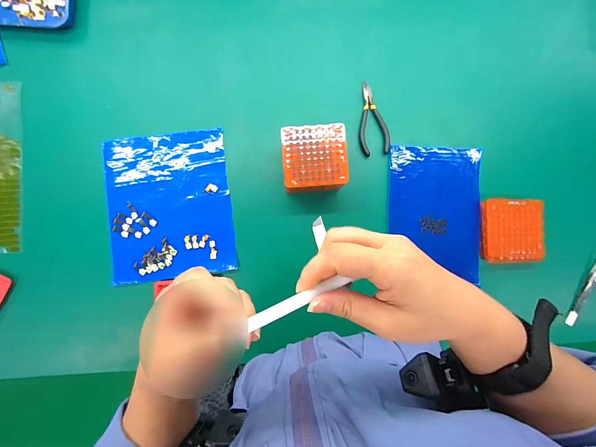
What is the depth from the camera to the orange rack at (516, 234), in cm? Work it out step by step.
Edge pixels: (512, 199), (512, 263)
Actual span across the view ≈ 9.9 cm
Span in the image = 263 - 199 = 64 px
Focal length ≈ 290 px
Depth = focal length * actual span / span in the image = 290 * 9.9 / 64 = 44.9 cm
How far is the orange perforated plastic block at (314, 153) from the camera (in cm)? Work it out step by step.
Edge pixels: (313, 125), (313, 191)
Actual span across the view ≈ 9.9 cm
Span in the image = 191 - 125 = 66 px
Depth = focal length * actual span / span in the image = 290 * 9.9 / 66 = 43.5 cm
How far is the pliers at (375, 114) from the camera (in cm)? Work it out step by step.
Edge pixels: (363, 82), (387, 154)
Actual span across the view ≈ 12.2 cm
Span in the image = sqrt((387 - 363)^2 + (154 - 82)^2) = 76 px
Depth = focal length * actual span / span in the image = 290 * 12.2 / 76 = 46.6 cm
